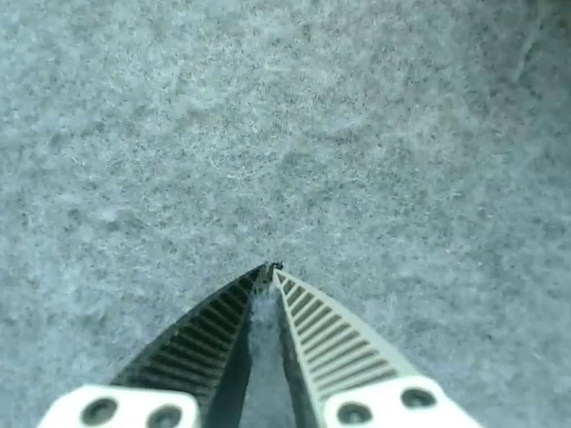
How far is the surface at (346, 227) to the surface at (514, 111) (cm)? Leave out the unit.
6.7
If I'm looking through this camera, how far away is the surface at (307, 333) (cm)? Leave out the unit.
9.8
For this image, determine the depth of the surface at (129, 168). Use cm. Leave out the unit.
14.3
Quick one: depth of the surface at (514, 111) (cm)? Leave out the unit.
13.2
I want to know how far the surface at (346, 227) is from the camera. Use cm. Leave out the unit.
13.3
